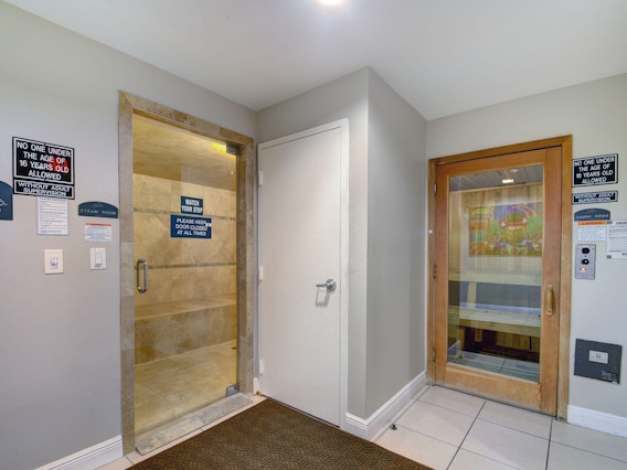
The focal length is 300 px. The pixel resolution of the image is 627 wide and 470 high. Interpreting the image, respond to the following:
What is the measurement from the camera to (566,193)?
7.54 ft

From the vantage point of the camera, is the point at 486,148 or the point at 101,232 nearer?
the point at 101,232

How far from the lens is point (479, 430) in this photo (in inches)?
86.3

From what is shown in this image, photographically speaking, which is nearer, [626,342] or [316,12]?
[316,12]

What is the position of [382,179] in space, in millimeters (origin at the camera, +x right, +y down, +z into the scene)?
(536, -430, 2311)

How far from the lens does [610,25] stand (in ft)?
5.45

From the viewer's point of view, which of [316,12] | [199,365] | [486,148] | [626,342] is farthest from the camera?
[199,365]

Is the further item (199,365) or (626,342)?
(199,365)

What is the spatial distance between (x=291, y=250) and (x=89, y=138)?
1.54m

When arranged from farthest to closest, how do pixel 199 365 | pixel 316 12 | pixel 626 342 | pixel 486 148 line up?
pixel 199 365 → pixel 486 148 → pixel 626 342 → pixel 316 12

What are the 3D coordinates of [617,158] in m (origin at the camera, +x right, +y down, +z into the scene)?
(2.22, -0.56, 2.12)

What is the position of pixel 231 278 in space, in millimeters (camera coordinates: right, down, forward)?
(-1190, 635, 4463)

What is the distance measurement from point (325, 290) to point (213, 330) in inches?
101

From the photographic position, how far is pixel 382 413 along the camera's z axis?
2265mm

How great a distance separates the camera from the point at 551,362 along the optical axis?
92.8 inches

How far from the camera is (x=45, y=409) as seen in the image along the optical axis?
1746 millimetres

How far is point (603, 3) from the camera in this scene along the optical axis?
151 centimetres

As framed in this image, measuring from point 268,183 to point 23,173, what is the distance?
5.18 feet

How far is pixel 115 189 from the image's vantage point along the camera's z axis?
1.99 m

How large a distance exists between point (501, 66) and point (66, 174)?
9.55 feet

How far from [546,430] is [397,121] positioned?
2.63 metres

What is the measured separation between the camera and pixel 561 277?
231cm

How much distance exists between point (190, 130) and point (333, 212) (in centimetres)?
131
